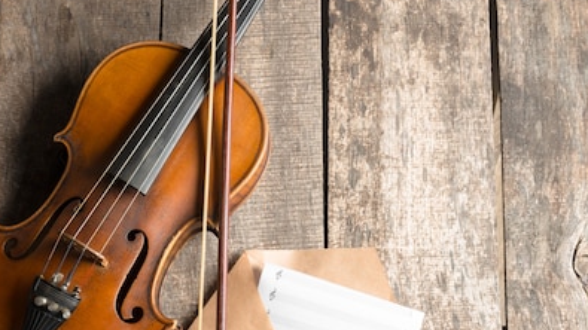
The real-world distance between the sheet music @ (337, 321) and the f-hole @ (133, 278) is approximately twenty centimetres.
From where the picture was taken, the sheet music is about one hundred twenty-nine centimetres away.
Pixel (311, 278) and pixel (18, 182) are twenty-eight centimetres apart.
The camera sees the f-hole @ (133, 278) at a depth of one hundred eighteen centimetres.
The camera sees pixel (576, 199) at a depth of one hundred thirty-three centimetres.
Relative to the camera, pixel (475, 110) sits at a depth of one hundred thirty-four centimetres.
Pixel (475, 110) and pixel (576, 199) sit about twelve centimetres from each other.
